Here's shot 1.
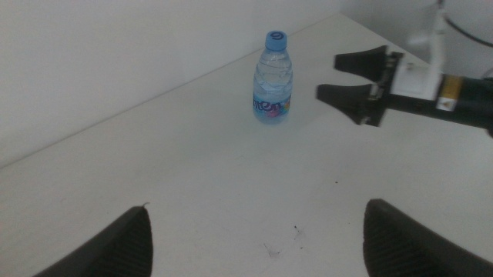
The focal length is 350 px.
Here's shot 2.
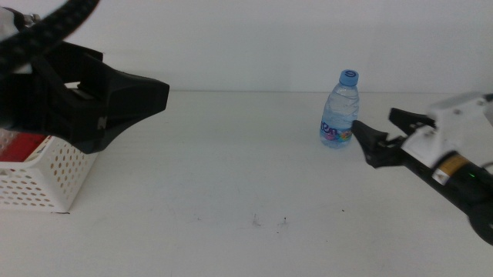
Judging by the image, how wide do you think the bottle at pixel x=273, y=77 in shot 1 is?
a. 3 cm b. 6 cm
b.
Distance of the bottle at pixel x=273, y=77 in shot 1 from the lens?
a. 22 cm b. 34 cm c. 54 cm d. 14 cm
c.
